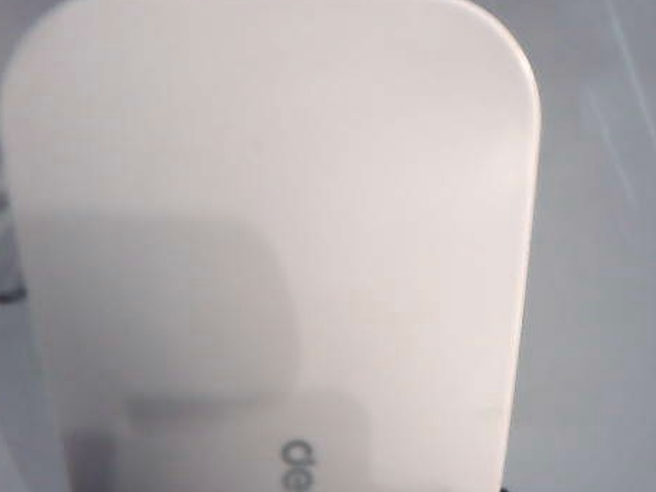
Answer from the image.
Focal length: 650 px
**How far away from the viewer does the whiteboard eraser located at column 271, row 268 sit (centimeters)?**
Roughly 8.3 cm

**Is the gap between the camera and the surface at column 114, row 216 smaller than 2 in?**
No

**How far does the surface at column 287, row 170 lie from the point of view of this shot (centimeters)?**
Roughly 7.9 cm

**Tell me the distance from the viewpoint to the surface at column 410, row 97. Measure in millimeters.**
Roughly 77 mm

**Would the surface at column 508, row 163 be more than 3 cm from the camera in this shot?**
Yes

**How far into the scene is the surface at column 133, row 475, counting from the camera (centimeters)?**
Roughly 9.1 cm

